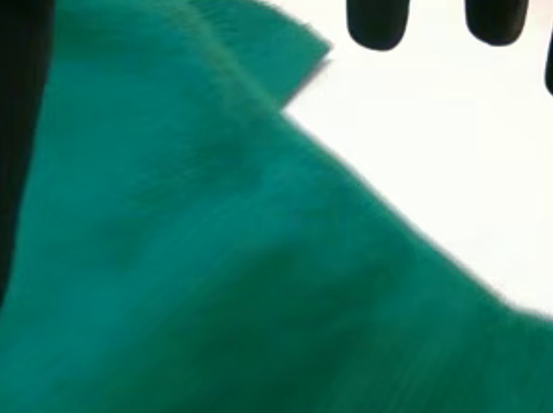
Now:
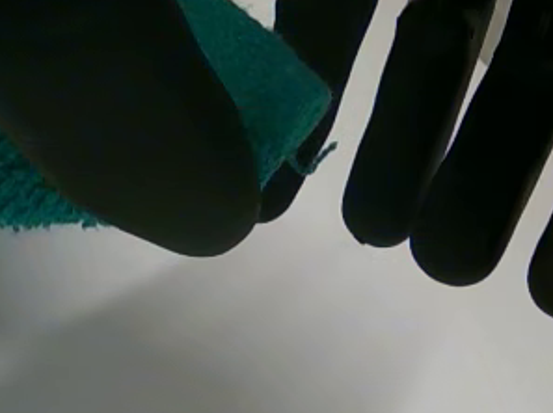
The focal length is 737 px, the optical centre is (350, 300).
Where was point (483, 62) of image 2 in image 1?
out of view
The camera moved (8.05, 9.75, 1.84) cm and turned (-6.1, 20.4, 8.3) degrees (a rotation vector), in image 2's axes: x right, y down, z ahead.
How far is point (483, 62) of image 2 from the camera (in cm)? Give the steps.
In image 1: out of view, so can't triangulate
Estimated depth ≈ 63.9 cm
